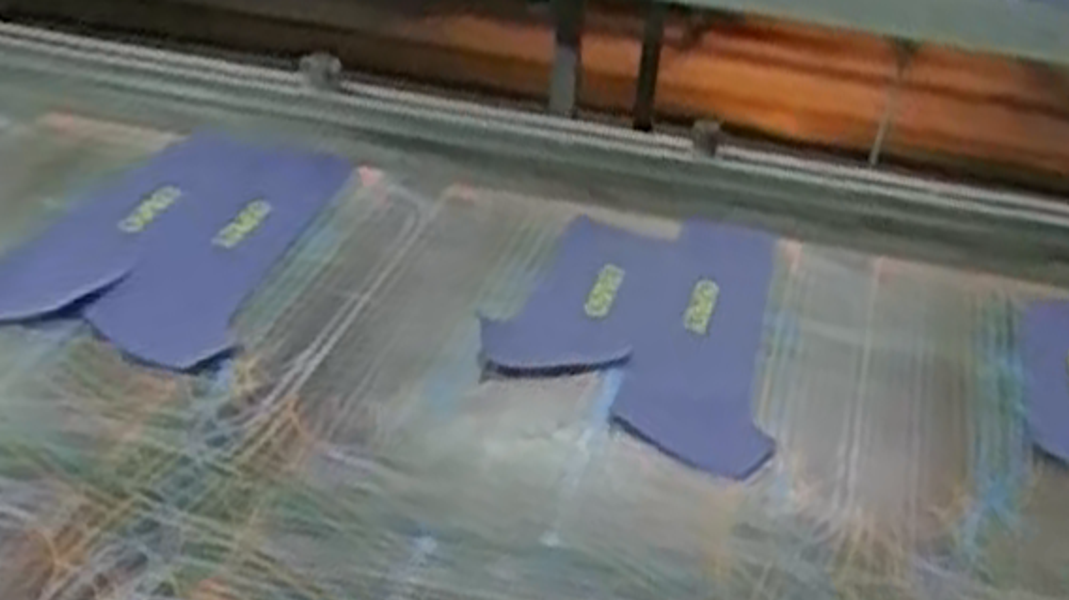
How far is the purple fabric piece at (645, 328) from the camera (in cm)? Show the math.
Edge pixels: (481, 344), (759, 344)
Actual size: about 20.8 cm
Size in the image = 759 - 481 = 278 px
Focal length: about 1500 px
Depth = focal length * actual size / size in the image = 1500 * 20.8 / 278 = 112.2 cm
